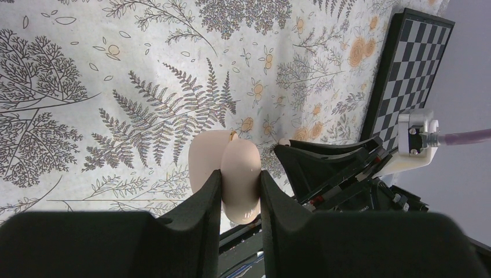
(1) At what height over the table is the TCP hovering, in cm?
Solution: 11.7 cm
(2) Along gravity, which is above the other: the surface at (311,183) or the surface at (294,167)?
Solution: The surface at (311,183)
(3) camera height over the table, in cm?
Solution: 21.5 cm
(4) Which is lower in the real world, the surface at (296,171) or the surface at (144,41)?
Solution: The surface at (144,41)
